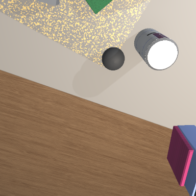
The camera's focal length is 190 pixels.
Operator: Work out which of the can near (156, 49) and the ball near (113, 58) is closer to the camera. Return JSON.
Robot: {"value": "can"}
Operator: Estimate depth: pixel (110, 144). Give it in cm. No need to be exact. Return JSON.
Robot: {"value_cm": 155}
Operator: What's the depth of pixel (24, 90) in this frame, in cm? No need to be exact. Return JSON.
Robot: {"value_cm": 129}
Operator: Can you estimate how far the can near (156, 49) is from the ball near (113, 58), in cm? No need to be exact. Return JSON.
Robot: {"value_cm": 11}
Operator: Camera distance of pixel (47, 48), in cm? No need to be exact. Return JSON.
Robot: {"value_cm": 49}
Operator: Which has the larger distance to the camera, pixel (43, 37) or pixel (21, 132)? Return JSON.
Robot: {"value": "pixel (21, 132)"}
